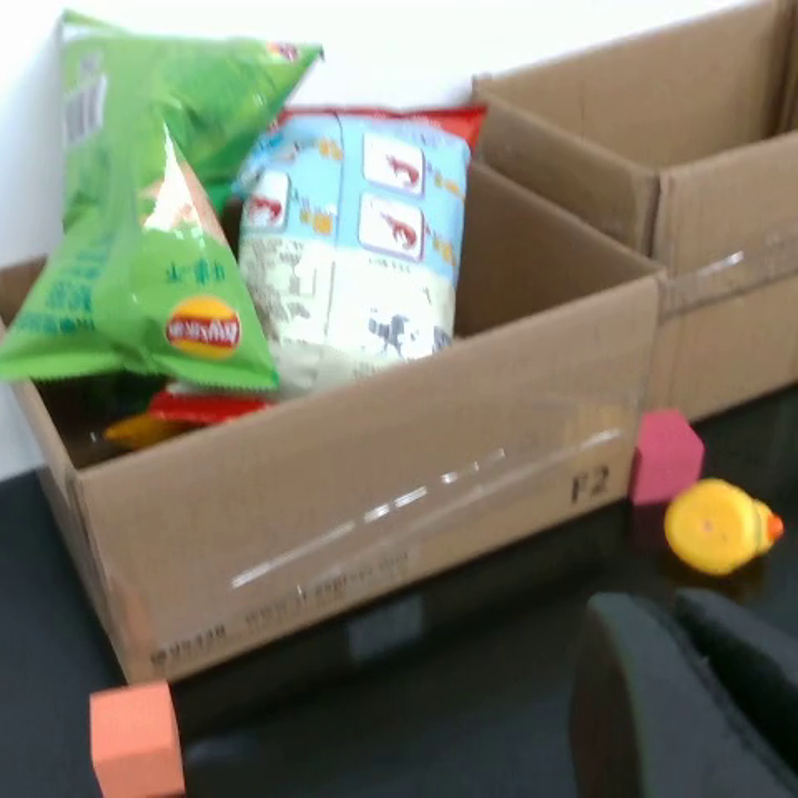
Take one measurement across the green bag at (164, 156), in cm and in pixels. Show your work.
True size ≈ 15.5 cm
Endpoints: (134, 372), (181, 39)
Size in pixels = √((181 - 134)² + (372 - 39)²) = 336 px
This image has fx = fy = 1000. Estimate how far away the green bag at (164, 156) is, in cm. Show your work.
Distance from the camera = focal length × true size / size in pixels = 1000 × 15.5 / 336 = 46.1 cm
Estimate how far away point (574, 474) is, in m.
0.556
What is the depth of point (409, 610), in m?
0.541
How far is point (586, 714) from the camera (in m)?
0.108
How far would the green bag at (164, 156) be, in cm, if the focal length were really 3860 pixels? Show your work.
Distance from the camera = focal length × true size / size in pixels = 3860 × 15.5 / 336 = 178.1 cm
